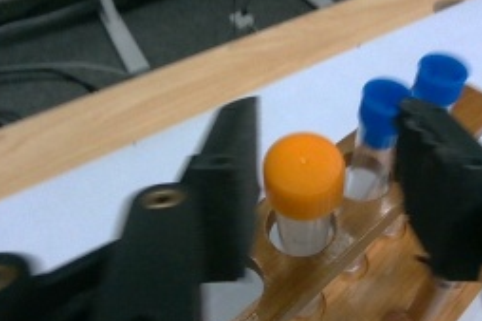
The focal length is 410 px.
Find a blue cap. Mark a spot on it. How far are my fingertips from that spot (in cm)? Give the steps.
Where the fingertips would meet: at (325, 145), depth ≈ 11.4 cm
Blue cap: at (443, 75), depth ≈ 13.5 cm
Forward = object depth - fingertip depth = 13.5 - 11.4 = 2.1 cm
Right of the fingertips ≈ 4.0 cm
Down from the fingertips ≈ -2.2 cm
Distance = sqrt(forward^2 + right^2 + down^2) = sqrt(2.1^2 + 4.0^2 + (-2.2)^2) = 5.0 cm
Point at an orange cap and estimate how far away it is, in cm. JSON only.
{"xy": [302, 164], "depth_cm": 9.5}
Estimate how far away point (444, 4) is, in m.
0.444
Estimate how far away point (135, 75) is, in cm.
133.6
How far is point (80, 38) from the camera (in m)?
1.528
